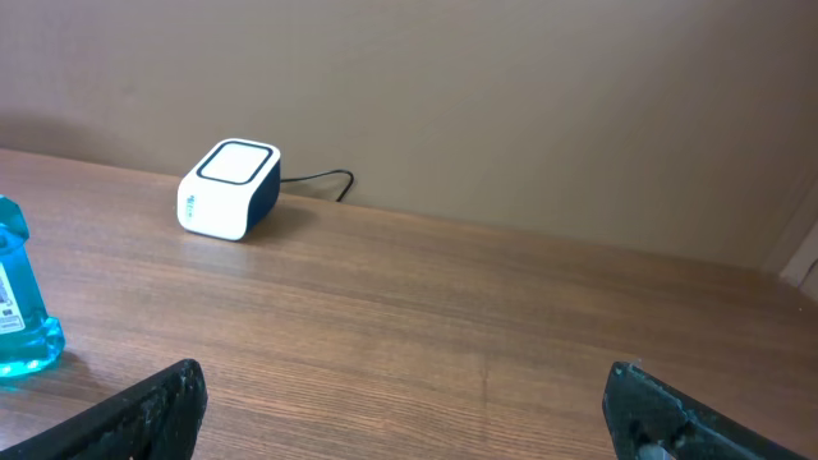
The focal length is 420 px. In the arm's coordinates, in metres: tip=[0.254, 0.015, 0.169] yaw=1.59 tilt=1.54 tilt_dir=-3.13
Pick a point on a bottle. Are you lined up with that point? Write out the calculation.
Bottle: at (32, 339)
Spot straight below the gripper: below the image
Offset right in the image ≈ -0.238 m
Offset up in the image ≈ 0.149 m
Image right, in the arm's axes = (cos(yaw), sin(yaw)) = (cos(1.59), sin(1.59)) = (-0.019, 1.000)
Image up, in the arm's axes = (-sin(yaw), cos(yaw)) = (-1.000, -0.019)
Move = offset right · image right + offset up · image up = -0.238 · (-0.019, 1.000) + 0.149 · (-1.000, -0.019) = (-0.144, -0.241) m
New position = tip + move = (0.254, 0.015) + (-0.144, -0.241) = (0.110, -0.226) m
Distance to move = √((-0.144)² + (-0.241)²) = 0.281 m
Lined up (within 0.02 m)? 0.281 ≥ 0.02, so no
